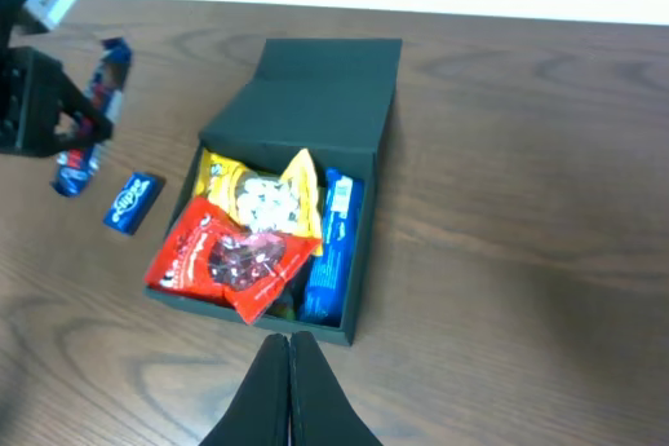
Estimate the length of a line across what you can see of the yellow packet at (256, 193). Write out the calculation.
Actual span ≈ 13.8 cm
Endpoints: (194, 194), (318, 193)
Span in the image = √((318 − 194)² + (194 − 193)²) = 124 px
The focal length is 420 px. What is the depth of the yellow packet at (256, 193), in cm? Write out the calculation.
Depth = focal length × actual span / span in the image = 420 × 13.8 / 124 = 46.7 cm
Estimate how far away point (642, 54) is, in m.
0.493
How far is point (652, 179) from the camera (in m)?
0.427
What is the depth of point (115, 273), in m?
0.513
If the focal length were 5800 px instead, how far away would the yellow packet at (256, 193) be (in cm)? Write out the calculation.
Depth = focal length × actual span / span in the image = 5800 × 13.8 / 124 = 645.5 cm
